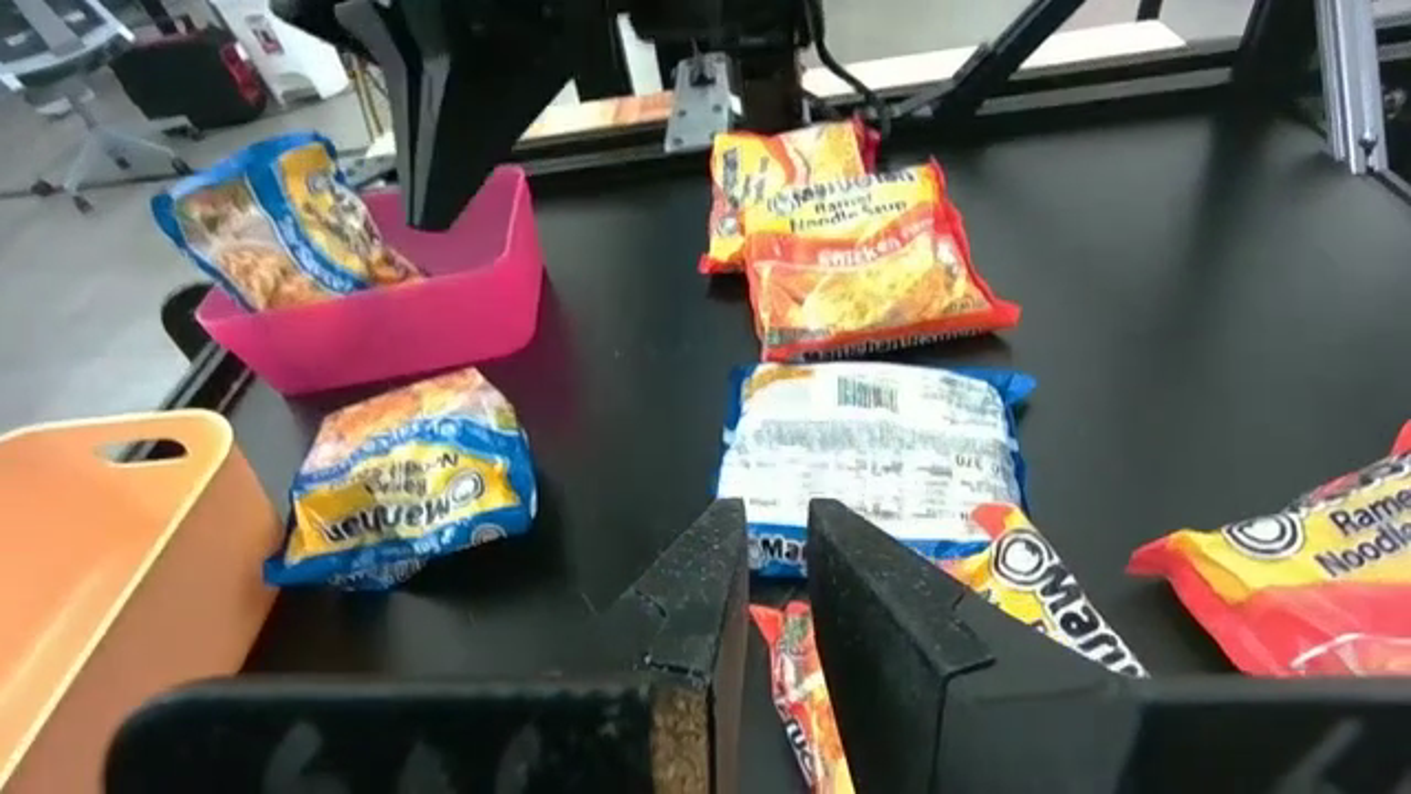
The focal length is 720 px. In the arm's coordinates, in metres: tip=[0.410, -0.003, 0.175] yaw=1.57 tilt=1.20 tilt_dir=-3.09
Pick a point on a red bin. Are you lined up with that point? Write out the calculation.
Red bin: pixel (442, 309)
Where the gripper would land if lowered vertically: below the image
Error right in the image ≈ -0.182 m
Error up in the image ≈ 0.269 m
Image right, in the arm's axes = (cos(yaw), sin(yaw)) = (cos(1.57), sin(1.57)) = (0.001, 1.000)
Image up, in the arm's axes = (-sin(yaw), cos(yaw)) = (-1.000, 0.001)
Move = error right × image right + error up × image up = -0.182 × (0.001, 1.000) + 0.269 × (-1.000, 0.001) = (-0.269, -0.182) m
Target = tip + move = (0.410, -0.003) + (-0.269, -0.182) = (0.141, -0.185) m
Length of the move = √((-0.269)² + (-0.182)²) = 0.325 m
Lined up (within 0.02 m)? 0.325 ≥ 0.02, so no
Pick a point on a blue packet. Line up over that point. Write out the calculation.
Blue packet: pixel (267, 221)
Where the gripper would land if lowered vertically: below the image
Error right in the image ≈ -0.290 m
Error up in the image ≈ 0.323 m
Image right, in the arm's axes = (cos(yaw), sin(yaw)) = (cos(1.57), sin(1.57)) = (0.001, 1.000)
Image up, in the arm's axes = (-sin(yaw), cos(yaw)) = (-1.000, 0.001)
Move = error right × image right + error up × image up = -0.290 × (0.001, 1.000) + 0.323 × (-1.000, 0.001) = (-0.323, -0.290) m
Target = tip + move = (0.410, -0.003) + (-0.323, -0.290) = (0.087, -0.293) m
Length of the move = √((-0.323)² + (-0.290)²) = 0.434 m
Lined up before moving (within 0.02 m)? 0.434 ≥ 0.02, so no
